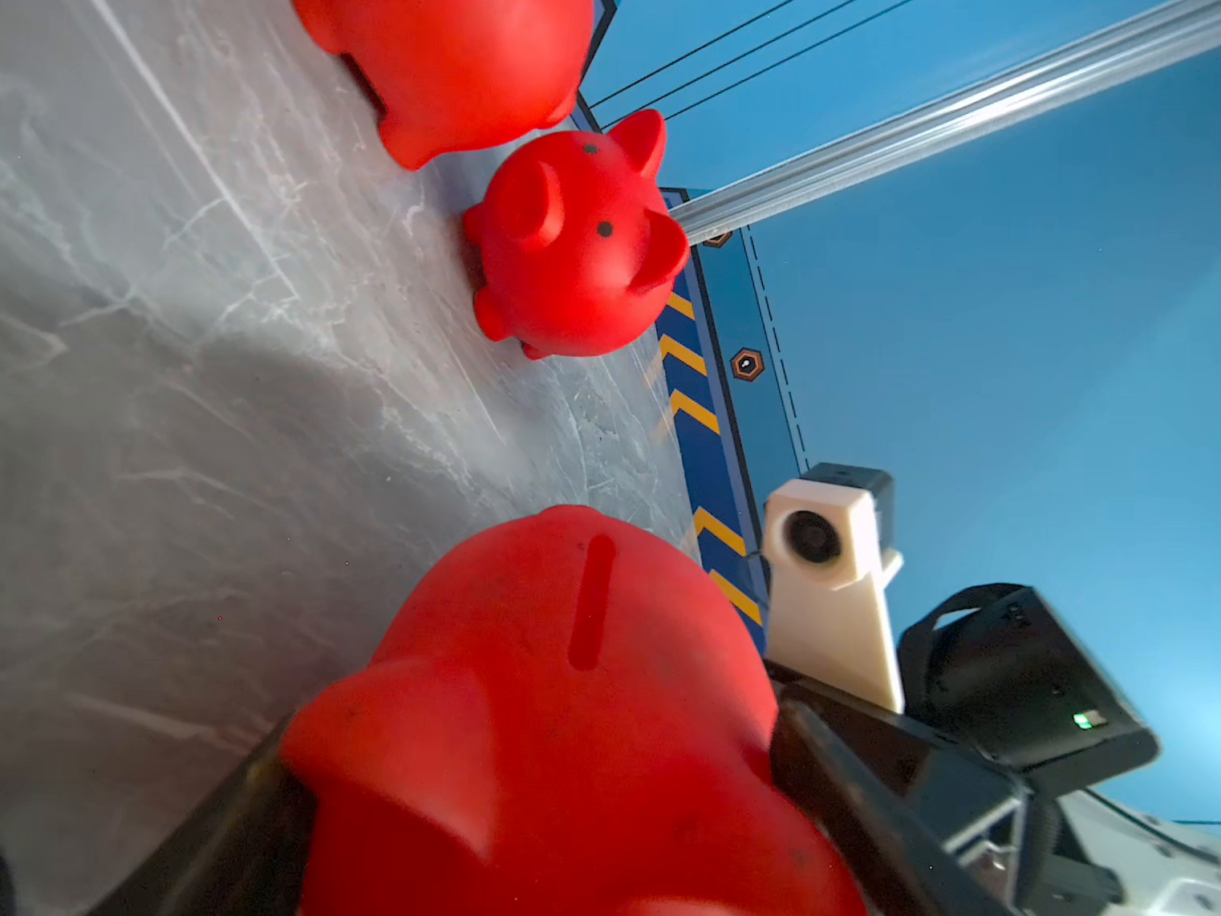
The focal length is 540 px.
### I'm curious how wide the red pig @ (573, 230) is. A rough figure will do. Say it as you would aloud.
ninety millimetres

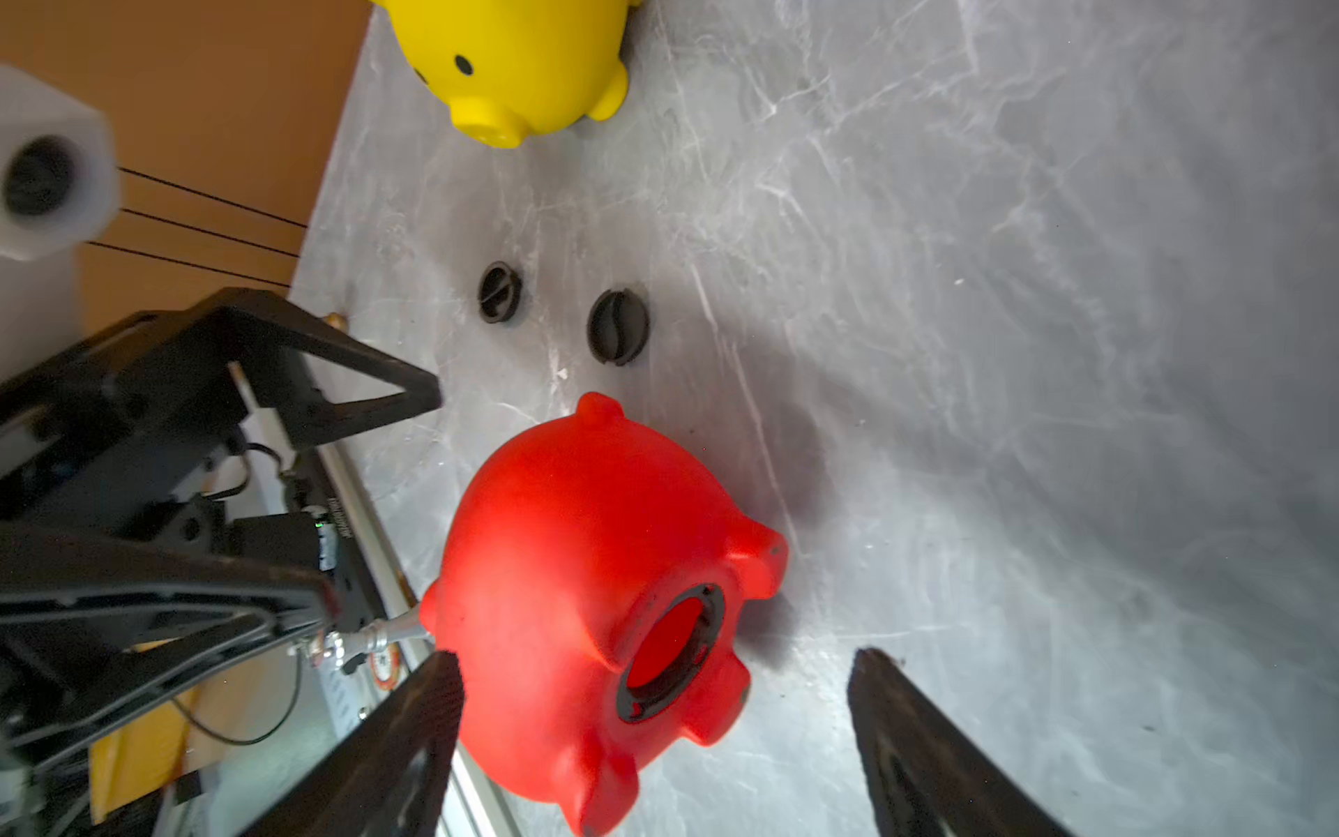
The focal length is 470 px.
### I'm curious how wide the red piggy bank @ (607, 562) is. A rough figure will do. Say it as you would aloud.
one hundred thirteen millimetres

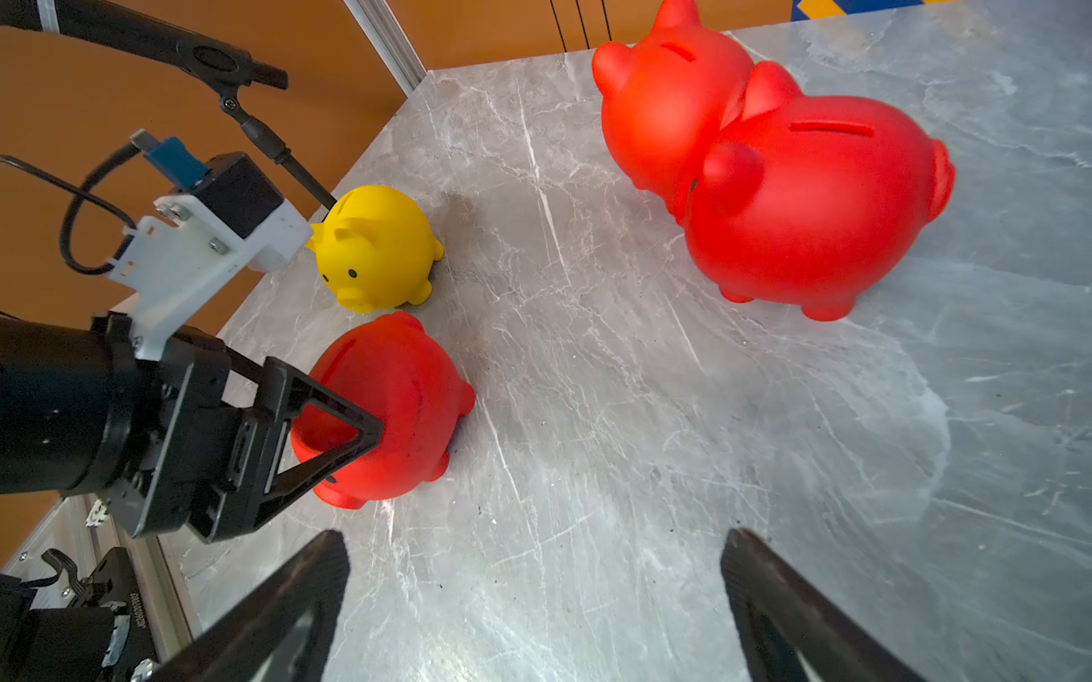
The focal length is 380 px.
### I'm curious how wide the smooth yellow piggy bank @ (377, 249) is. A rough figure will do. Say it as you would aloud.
one hundred five millimetres

